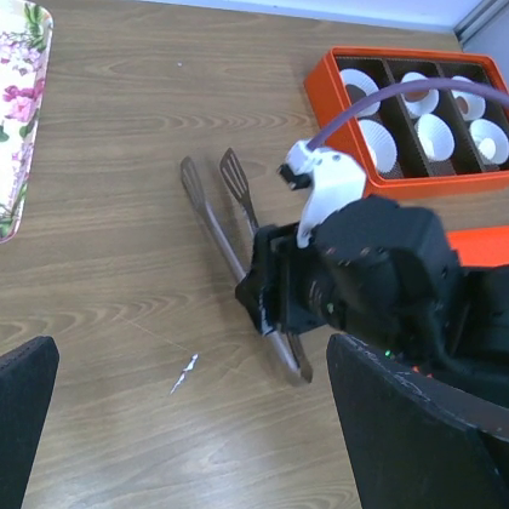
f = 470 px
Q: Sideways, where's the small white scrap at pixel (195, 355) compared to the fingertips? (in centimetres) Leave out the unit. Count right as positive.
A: +0.3
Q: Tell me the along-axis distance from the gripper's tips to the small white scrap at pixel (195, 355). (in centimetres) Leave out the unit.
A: 17.1
